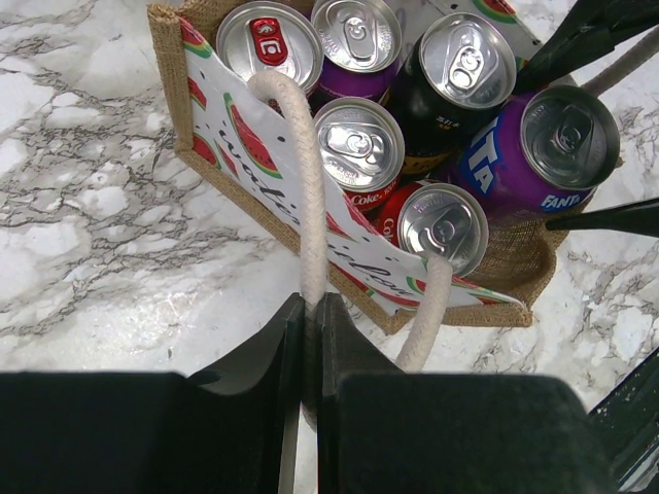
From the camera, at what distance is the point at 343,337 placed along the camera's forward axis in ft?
0.321

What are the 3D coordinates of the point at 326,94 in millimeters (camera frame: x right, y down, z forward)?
(-4, -91, 232)

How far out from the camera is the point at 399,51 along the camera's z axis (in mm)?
233

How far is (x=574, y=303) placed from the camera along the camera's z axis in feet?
1.236

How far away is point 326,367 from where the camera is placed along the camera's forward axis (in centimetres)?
8.1

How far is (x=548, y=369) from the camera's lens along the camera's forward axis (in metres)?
0.359

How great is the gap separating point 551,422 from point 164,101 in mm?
340

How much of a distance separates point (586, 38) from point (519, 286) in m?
0.117

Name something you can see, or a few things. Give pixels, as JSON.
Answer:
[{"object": "cream rope loop handle", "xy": [311, 190]}]

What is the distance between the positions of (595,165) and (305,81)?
0.148 metres

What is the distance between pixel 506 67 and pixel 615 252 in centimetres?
28.6

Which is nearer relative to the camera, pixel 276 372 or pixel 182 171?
pixel 276 372

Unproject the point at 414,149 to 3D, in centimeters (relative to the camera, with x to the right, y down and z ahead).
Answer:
(4.7, -5.9, 23.2)

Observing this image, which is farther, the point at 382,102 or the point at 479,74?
the point at 382,102

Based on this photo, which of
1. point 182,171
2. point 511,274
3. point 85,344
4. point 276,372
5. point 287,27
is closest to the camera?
point 276,372

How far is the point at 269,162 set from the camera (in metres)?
0.203

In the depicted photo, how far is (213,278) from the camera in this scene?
0.299 metres

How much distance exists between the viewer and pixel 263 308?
0.999 ft
